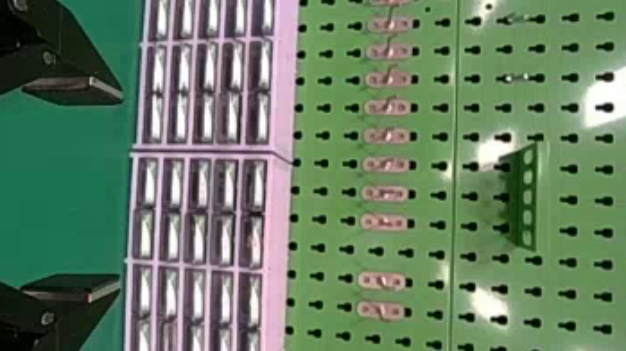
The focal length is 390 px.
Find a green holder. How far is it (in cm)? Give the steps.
Location: (531, 201)
Opposite edges: (519, 149), (519, 246)
Size in pixels = 246 - 149 = 97 px
True size ~ 15.4 cm
Distance = focal length * true size / size in pixels = 390 * 15.4 / 97 = 61.9 cm
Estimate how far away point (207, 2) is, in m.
0.588
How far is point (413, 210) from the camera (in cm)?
66.2
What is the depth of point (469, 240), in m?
0.642
